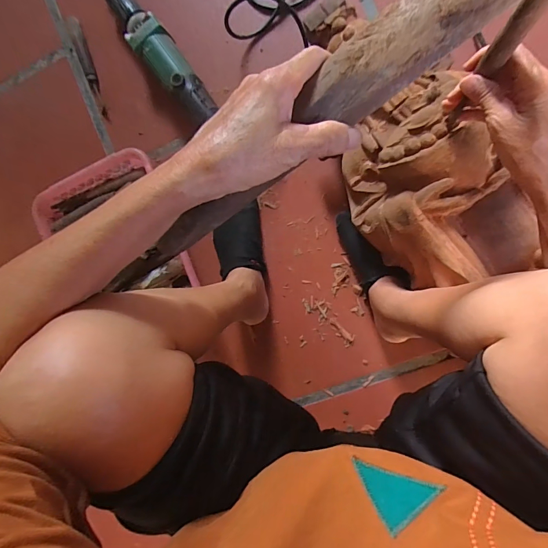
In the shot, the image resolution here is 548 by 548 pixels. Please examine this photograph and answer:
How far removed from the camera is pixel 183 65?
0.61 meters

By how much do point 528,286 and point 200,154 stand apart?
0.24 meters

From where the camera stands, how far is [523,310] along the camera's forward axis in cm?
24.2

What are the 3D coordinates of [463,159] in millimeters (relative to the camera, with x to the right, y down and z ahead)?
(222, -134, 428)

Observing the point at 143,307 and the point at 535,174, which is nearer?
the point at 143,307

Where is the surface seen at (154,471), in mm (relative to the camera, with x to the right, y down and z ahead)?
(-84, 139, 258)

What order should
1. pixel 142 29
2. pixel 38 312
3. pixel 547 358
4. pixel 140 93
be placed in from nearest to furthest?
pixel 547 358 → pixel 38 312 → pixel 142 29 → pixel 140 93

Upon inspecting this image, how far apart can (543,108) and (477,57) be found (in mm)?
80

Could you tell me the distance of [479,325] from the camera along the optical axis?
10.99 inches

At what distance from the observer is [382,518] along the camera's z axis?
268 millimetres

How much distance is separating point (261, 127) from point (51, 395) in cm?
20.5

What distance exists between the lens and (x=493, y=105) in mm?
342

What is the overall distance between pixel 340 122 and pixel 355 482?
0.27 m

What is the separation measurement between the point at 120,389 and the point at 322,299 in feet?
1.47

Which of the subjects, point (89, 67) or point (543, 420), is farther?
point (89, 67)

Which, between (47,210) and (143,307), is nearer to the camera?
(143,307)

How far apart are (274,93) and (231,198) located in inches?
3.26

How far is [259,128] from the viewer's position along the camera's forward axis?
233 mm

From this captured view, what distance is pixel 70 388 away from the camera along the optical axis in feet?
0.70

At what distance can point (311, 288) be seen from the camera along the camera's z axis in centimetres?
64.1

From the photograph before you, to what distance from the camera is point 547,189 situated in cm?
33.1

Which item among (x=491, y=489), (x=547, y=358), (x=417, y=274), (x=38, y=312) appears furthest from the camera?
(x=417, y=274)

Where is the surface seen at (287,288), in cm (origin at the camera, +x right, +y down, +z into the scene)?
(2.4, 2.5, 65.0)
